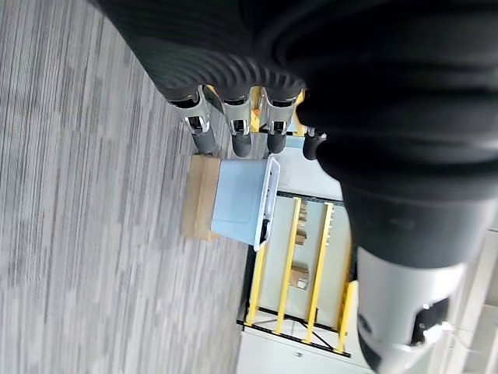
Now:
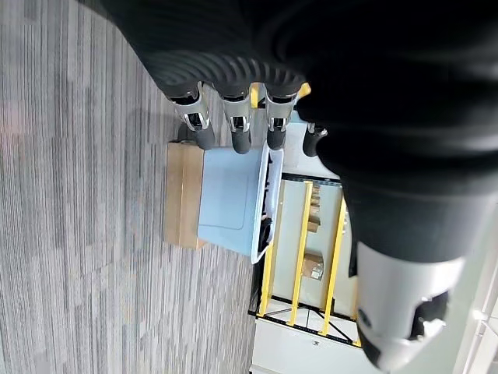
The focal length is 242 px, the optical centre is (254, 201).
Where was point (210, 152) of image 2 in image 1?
[225, 163]
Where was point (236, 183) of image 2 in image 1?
[245, 187]
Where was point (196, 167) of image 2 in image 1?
[213, 175]
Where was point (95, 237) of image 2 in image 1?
[140, 219]
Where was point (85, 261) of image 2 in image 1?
[132, 237]
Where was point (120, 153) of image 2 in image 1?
[162, 159]
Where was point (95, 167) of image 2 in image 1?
[147, 167]
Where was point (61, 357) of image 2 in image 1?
[107, 311]
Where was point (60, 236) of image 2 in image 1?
[122, 214]
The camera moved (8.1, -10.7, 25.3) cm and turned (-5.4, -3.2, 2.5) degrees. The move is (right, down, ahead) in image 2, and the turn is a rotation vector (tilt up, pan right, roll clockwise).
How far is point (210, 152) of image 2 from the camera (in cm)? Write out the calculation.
Same point in image 1: (225, 163)
Lens distortion: small
Corrected for the turn = (225, 163) rotated by (5.4, 3.2, -2.5) degrees = (236, 141)
Disparity in x = 236 − 210 = 26 px
Pixels from centre = 236 − 254 = -18 px
Depth = (focal length × move right − pixels from centre × move ahead) / disparity = (242 × 8.1 − (-18) × 25.3) / 26 = (1960.2 − (-455.4)) / 26 = 2415.6 / 26 = 92.9 cm
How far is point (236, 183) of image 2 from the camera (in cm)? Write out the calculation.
Same point in image 1: (245, 187)
Lens distortion: small
Corrected for the turn = (245, 187) rotated by (5.4, 3.2, -2.5) degrees = (257, 164)
Disparity in x = 257 − 236 = 21 px
Pixels from centre = 257 − 254 = 3 px
Depth = (focal length × move right − pixels from centre × move ahead) / disparity = (242 × 8.1 − 3 × 25.3) / 21 = (1960.2 − 75.9) / 21 = 1884.3 / 21 = 89.7 cm
